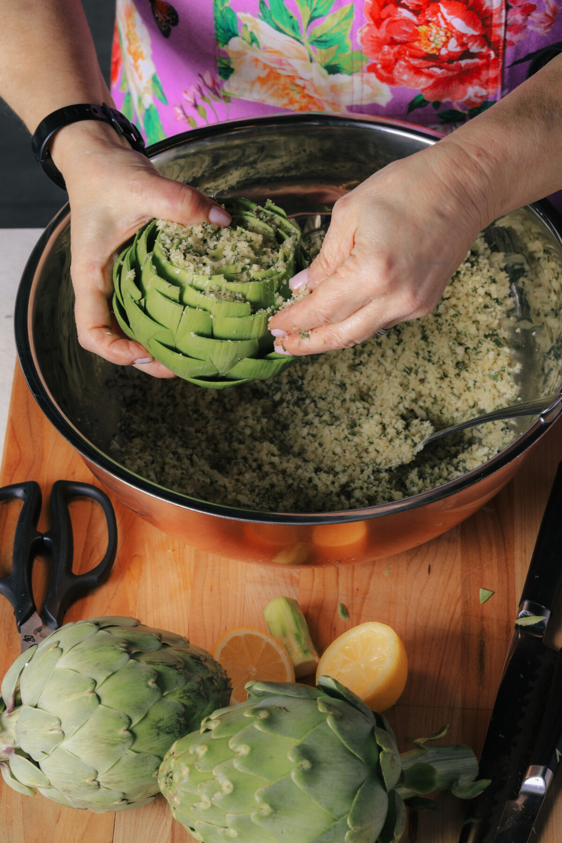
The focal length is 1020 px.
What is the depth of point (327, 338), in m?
0.54
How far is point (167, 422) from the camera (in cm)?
64.8
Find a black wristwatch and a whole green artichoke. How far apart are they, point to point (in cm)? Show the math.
Black wristwatch: pixel (74, 118), depth ≈ 59.3 cm
Whole green artichoke: pixel (210, 293), depth ≈ 54.7 cm
Offset in the image plane ≈ 13.6 cm
Depth offset = 59.3 − 54.7 = 4.6 cm
Straight-line distance = √(offset in the image plane² + depth offset²) = √(13.6² + 4.6²) = 14.4 cm
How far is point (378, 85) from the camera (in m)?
0.69
